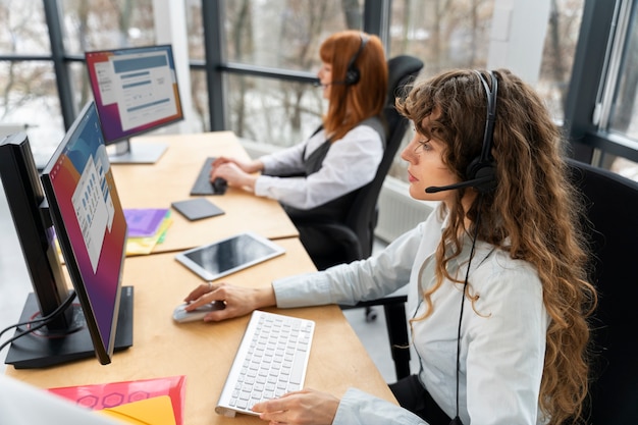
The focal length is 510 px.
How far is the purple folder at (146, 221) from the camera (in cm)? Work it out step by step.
Endpoints: (123, 212), (169, 211)
Real span: about 13.9 cm
Span in the image = sqrt((169 - 123)^2 + (212 - 211)^2) = 46 px
Depth = focal length * real span / span in the image = 510 * 13.9 / 46 = 154.1 cm
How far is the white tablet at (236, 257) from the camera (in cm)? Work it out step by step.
Endpoints: (175, 258), (284, 251)
Real span: about 29.6 cm
Span in the image = sqrt((284 - 175)^2 + (258 - 251)^2) = 109 px
Depth = focal length * real span / span in the image = 510 * 29.6 / 109 = 138.5 cm
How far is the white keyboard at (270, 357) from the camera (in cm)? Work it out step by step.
Endpoints: (290, 316), (251, 415)
Real span: about 19.8 cm
Span in the image = sqrt((290 - 251)^2 + (415 - 316)^2) = 106 px
Depth = focal length * real span / span in the image = 510 * 19.8 / 106 = 95.3 cm
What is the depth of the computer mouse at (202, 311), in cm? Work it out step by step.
Endpoints: (173, 312), (225, 307)
Real span: about 11.2 cm
Span in the image = sqrt((225 - 173)^2 + (312 - 307)^2) = 52 px
Depth = focal length * real span / span in the image = 510 * 11.2 / 52 = 109.8 cm
